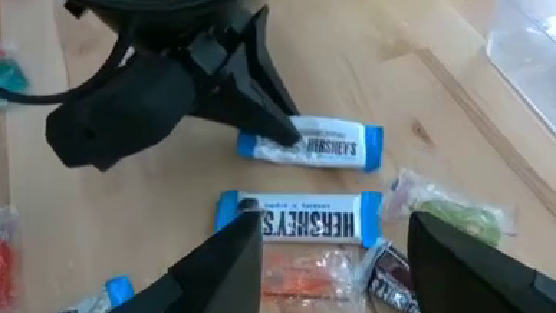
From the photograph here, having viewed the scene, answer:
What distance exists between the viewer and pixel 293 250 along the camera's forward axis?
262mm

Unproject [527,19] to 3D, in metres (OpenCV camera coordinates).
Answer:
(0.159, -0.087, 0.288)

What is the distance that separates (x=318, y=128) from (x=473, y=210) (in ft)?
0.339

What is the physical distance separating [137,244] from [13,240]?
75 millimetres

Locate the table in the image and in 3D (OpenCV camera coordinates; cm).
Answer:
(450, 91), at (12.0, -4.6, 32.0)

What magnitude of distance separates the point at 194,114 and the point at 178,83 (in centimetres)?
6.4

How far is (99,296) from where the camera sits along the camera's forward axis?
24.9 cm

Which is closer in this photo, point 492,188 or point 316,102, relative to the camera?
point 492,188

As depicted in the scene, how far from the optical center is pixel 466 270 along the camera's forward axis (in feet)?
0.254

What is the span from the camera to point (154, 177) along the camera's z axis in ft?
0.984

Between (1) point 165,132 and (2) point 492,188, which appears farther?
(2) point 492,188

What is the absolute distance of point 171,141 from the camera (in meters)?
0.316

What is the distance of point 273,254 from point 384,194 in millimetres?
75

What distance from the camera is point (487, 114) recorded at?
0.305 meters

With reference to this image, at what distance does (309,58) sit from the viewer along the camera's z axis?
13.84 inches

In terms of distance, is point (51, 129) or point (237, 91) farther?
point (237, 91)

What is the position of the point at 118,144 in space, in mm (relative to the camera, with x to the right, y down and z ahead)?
(-68, -5, 206)

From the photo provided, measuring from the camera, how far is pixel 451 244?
0.086 m
